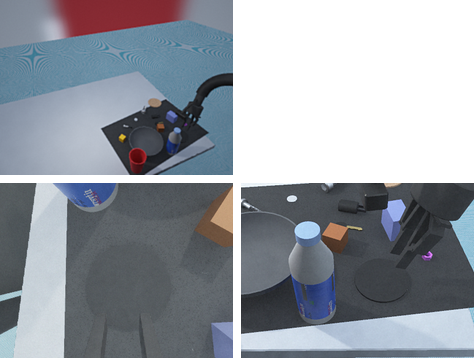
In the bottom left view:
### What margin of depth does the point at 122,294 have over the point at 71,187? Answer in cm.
Close to 5.3 cm.

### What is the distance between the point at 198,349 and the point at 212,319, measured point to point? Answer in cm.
roughly 3.6 cm

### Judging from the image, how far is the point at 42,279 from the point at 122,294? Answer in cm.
It comes to 9.9 cm.

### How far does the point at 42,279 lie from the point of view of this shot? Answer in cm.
About 18.3 cm from the camera.

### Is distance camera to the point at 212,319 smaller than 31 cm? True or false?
True

